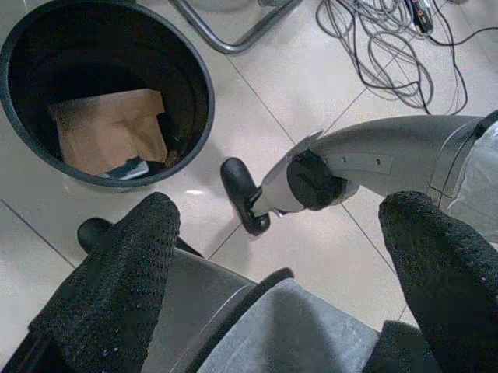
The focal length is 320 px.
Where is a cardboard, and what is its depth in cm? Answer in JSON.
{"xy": [106, 130], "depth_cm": 57.2}
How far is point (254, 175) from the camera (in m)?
0.763
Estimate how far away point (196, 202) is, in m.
0.682
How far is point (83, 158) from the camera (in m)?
0.541
